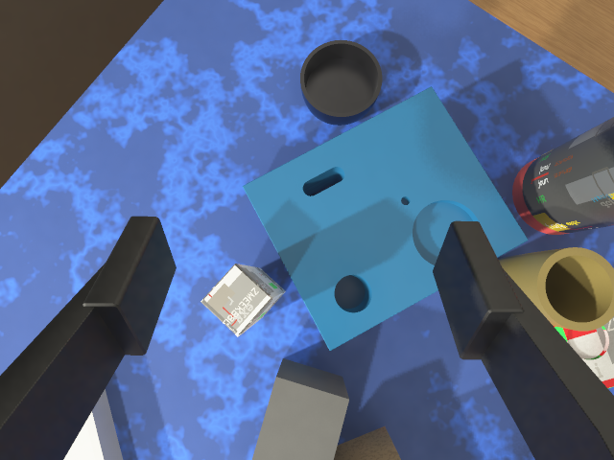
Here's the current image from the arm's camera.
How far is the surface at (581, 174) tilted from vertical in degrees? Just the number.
0
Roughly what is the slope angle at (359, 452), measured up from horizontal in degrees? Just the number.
90
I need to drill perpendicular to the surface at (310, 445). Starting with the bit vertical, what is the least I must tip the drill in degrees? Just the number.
0
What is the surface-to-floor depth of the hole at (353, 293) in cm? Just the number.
3.4
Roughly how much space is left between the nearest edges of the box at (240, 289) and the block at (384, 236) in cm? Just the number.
1.1
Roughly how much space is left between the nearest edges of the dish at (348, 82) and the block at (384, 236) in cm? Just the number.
1.7
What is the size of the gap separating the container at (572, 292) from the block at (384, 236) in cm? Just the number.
0.7
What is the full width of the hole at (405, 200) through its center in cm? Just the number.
0.6
